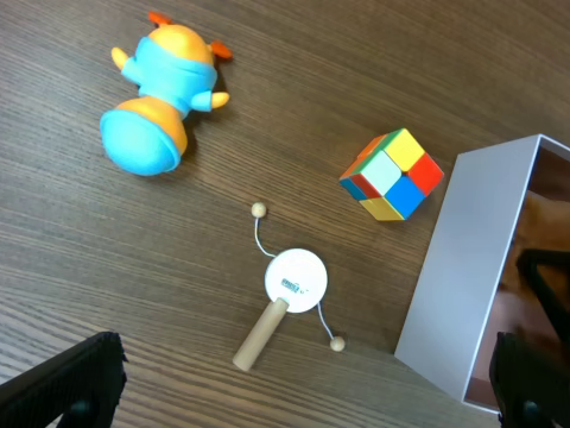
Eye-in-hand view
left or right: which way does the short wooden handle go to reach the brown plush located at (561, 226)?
right

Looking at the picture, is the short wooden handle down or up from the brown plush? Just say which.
down

